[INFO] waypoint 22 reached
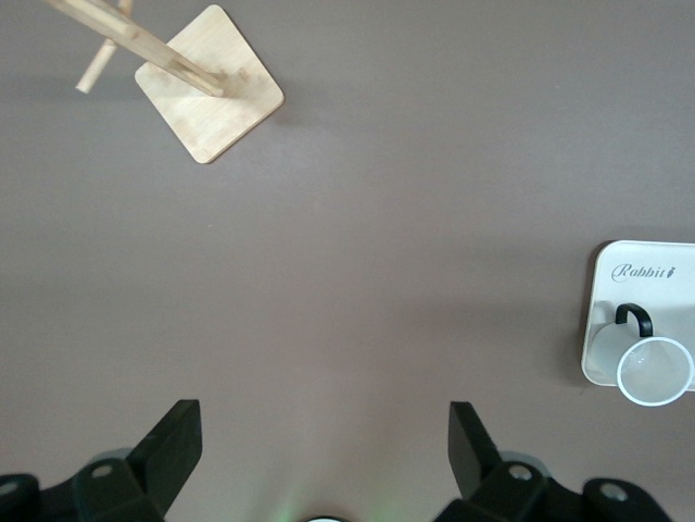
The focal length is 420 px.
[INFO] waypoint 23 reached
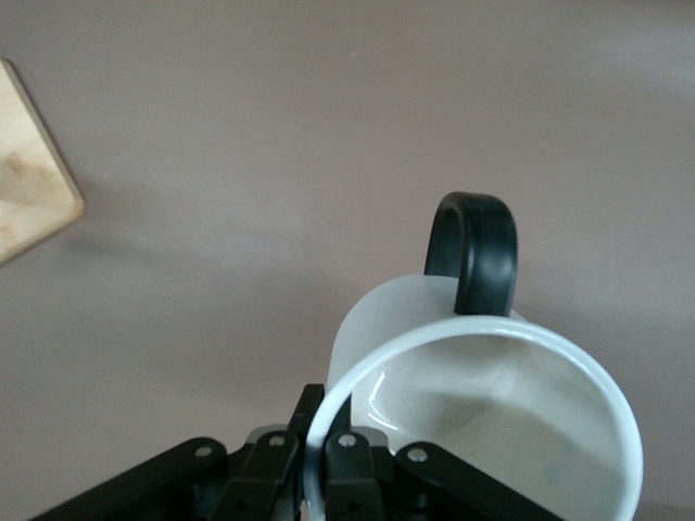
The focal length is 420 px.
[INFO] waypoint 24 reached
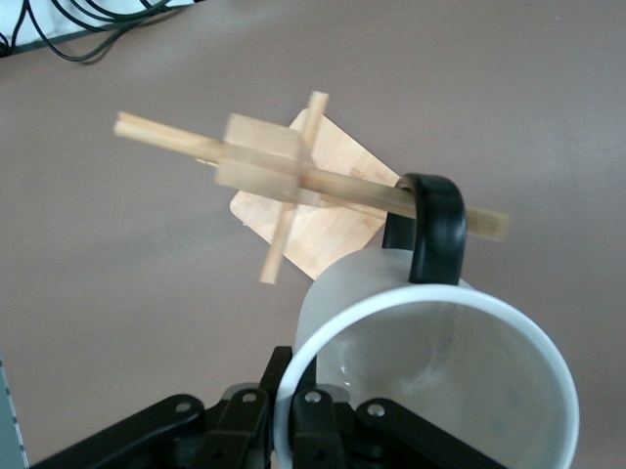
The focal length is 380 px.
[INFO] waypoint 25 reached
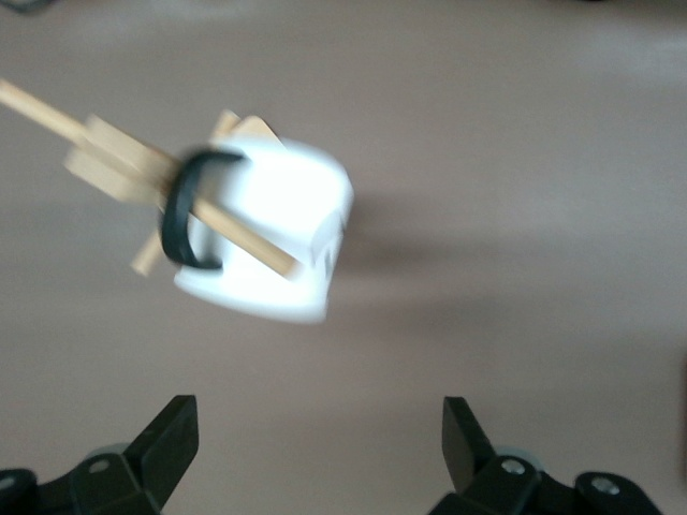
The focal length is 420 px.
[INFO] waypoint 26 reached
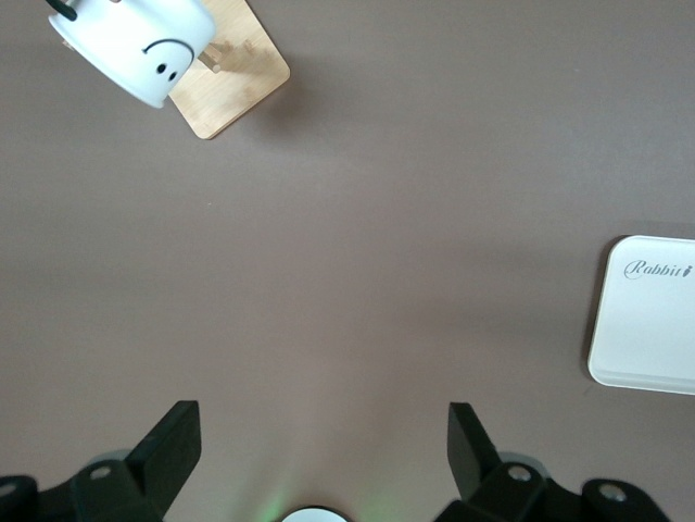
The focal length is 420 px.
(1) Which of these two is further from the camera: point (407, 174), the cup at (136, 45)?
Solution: Point (407, 174)
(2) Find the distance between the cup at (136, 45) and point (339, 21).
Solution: Around 33.2 cm
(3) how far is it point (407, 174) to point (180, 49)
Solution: Around 33.8 cm
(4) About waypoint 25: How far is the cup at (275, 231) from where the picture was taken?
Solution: Around 22.1 cm
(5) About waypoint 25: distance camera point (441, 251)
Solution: Around 52.3 cm
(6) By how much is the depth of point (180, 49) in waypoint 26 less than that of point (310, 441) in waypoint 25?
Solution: 19.7 cm
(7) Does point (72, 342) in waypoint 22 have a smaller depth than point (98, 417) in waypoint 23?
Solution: No
